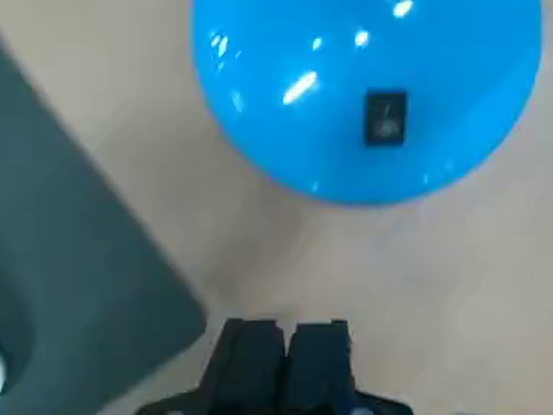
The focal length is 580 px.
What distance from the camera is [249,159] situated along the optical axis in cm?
22.9

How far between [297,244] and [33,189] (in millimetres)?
104

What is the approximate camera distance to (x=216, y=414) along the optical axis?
10.6cm

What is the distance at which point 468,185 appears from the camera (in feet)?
0.747

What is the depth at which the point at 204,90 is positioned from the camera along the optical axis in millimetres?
216

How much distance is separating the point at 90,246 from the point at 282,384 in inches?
5.53

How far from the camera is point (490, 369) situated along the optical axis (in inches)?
9.26

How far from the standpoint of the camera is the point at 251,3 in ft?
0.685

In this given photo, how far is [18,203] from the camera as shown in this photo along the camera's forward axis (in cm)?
23.2

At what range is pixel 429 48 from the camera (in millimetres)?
212

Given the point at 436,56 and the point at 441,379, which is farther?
the point at 441,379

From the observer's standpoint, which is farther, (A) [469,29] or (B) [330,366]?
(A) [469,29]

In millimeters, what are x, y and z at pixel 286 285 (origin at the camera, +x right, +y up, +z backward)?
(5, -31, -234)

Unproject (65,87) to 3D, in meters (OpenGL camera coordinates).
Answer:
(-0.081, 0.047, -0.228)

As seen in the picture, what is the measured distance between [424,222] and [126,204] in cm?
11.8

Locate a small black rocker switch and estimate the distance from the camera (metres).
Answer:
[387, 119], 0.191 metres

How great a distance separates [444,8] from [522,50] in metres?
0.034

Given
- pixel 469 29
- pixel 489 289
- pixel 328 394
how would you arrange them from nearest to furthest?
1. pixel 328 394
2. pixel 469 29
3. pixel 489 289
